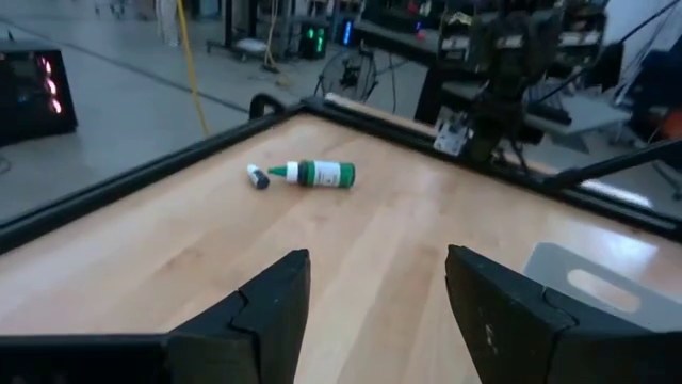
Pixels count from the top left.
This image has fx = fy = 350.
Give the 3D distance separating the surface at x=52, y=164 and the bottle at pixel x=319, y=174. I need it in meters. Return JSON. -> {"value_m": 2.012}
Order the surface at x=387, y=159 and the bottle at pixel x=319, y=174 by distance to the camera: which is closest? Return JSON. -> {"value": "bottle at pixel x=319, y=174"}
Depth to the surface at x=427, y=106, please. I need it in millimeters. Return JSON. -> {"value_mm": 1074}
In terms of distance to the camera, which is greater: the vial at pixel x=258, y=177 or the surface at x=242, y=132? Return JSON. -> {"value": "surface at x=242, y=132"}
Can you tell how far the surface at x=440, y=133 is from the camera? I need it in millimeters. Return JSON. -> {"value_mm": 701}
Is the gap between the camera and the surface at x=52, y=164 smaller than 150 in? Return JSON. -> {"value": true}
